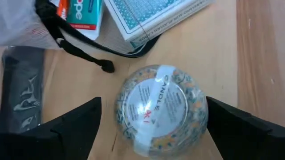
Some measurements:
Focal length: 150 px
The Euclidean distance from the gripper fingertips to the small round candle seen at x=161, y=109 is 2.1 centimetres.
